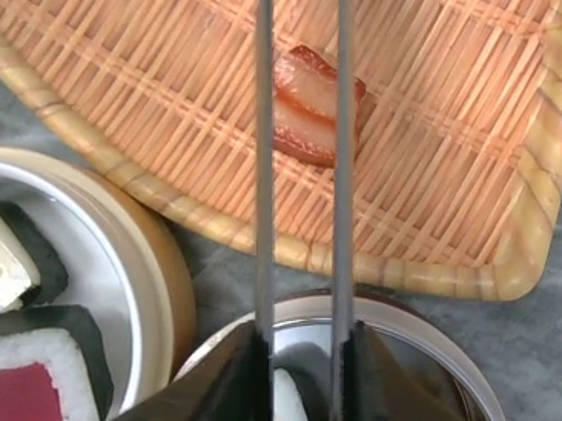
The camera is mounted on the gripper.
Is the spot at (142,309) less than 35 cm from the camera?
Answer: yep
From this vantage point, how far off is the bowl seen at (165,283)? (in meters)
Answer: roughly 0.191 m
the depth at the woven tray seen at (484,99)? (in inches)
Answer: roughly 7.9 in
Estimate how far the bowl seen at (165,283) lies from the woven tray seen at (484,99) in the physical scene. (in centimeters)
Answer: roughly 12.1 cm
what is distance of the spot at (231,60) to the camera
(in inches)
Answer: roughly 8.8 in
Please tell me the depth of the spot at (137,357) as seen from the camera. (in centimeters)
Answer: roughly 17.6 cm
